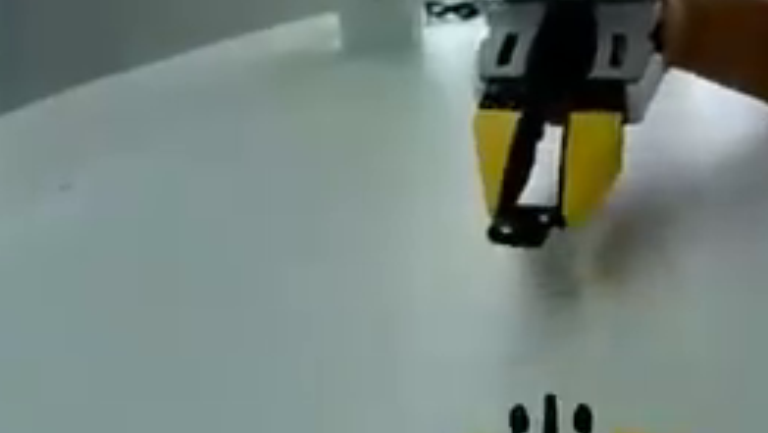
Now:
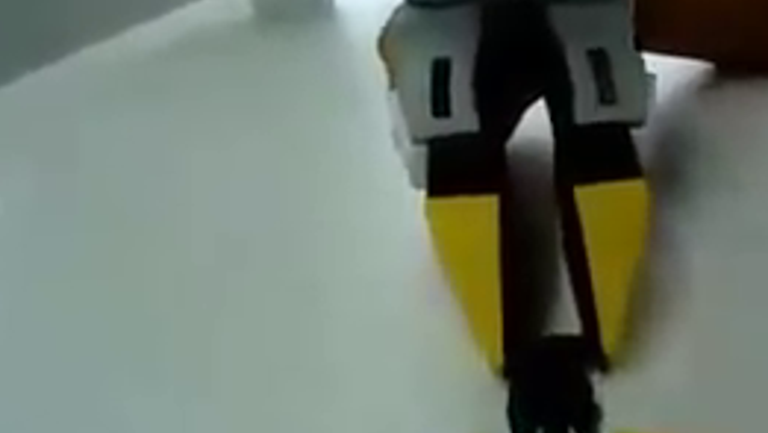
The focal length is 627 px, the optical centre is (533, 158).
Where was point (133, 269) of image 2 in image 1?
[258, 254]
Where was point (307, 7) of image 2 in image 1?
[397, 42]
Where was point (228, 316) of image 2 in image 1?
[356, 297]
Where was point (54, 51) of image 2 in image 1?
[128, 57]
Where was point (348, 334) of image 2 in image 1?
[468, 317]
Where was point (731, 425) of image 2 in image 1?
out of view
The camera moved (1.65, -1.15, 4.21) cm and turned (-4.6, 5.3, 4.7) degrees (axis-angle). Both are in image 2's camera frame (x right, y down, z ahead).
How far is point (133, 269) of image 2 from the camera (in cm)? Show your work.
Same point in image 1: (258, 254)
Lens distortion: too large to triangulate
Depth ~ 22.2 cm
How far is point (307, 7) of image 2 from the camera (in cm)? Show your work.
Same point in image 1: (397, 42)
Lens distortion: too large to triangulate
Depth ~ 86.4 cm
